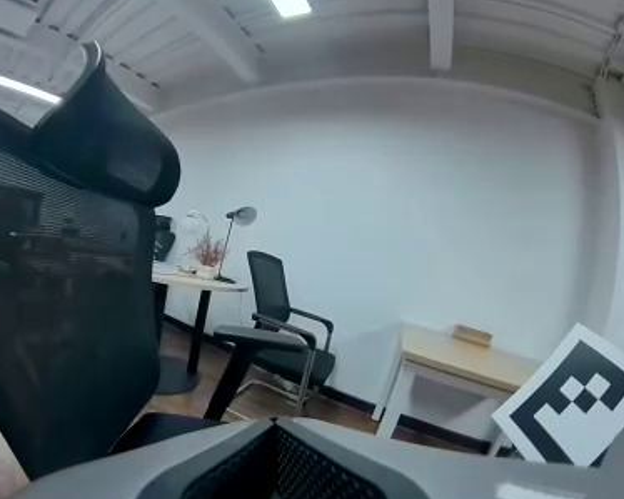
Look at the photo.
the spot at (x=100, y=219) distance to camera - 0.3m
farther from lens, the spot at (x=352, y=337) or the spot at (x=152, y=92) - the spot at (x=152, y=92)
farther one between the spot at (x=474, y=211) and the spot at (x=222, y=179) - the spot at (x=222, y=179)
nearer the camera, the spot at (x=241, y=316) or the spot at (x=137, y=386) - the spot at (x=137, y=386)
